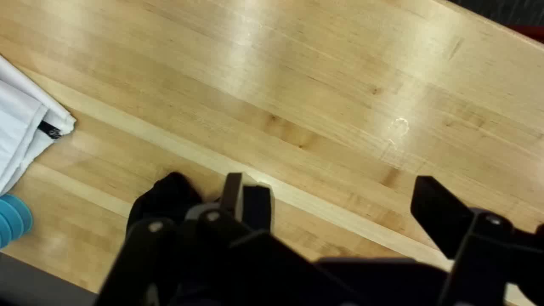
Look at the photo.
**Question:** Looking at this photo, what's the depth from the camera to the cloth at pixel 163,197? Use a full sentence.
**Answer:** From where the picture was taken, the cloth at pixel 163,197 is about 15.5 in away.

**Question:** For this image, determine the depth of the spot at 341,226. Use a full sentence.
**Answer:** Measured from the camera, the spot at 341,226 is 16.4 in away.

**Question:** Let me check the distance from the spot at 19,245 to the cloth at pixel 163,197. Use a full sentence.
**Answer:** The direct distance between the spot at 19,245 and the cloth at pixel 163,197 works out to 12.5 in.

